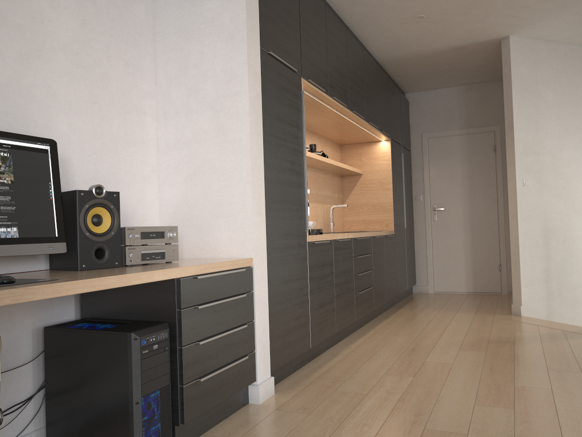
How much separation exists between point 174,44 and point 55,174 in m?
1.17

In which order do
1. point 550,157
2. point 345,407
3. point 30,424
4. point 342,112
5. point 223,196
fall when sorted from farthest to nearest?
point 550,157 > point 342,112 > point 223,196 > point 345,407 > point 30,424

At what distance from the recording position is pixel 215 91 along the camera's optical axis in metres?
2.72

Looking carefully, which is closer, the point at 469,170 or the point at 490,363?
the point at 490,363

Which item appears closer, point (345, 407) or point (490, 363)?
point (345, 407)

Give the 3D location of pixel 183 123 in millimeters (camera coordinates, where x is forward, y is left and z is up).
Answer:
(2805, 596, 530)

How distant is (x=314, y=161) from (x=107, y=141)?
2.38 meters

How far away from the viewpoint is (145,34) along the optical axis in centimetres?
282

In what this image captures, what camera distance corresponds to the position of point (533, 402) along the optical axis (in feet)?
8.15

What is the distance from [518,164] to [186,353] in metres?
3.98

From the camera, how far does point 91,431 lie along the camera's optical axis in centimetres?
193

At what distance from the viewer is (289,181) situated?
308 cm

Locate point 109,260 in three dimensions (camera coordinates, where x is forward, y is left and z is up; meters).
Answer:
(2.13, 0.77, -0.18)

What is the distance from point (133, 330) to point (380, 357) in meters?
2.02

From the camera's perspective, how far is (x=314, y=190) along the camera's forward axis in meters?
5.11

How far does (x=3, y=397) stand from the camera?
1964mm

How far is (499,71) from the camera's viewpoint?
601cm

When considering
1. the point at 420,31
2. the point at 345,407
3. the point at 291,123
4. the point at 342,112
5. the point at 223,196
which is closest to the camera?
the point at 345,407

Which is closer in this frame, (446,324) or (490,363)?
(490,363)

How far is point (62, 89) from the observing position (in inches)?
89.8

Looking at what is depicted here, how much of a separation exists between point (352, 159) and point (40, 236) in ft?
14.3

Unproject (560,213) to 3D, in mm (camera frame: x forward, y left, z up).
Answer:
(5031, -2686, 54)

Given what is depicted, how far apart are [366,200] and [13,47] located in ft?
14.0
